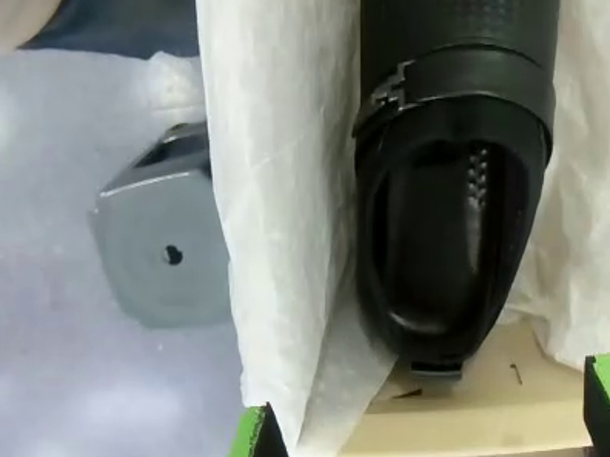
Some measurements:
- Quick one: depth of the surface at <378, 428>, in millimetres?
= 232
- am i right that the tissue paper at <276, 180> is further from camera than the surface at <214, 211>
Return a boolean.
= false
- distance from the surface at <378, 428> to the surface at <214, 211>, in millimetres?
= 664
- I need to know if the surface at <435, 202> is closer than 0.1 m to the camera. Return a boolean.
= false
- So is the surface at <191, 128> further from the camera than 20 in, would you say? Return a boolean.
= true
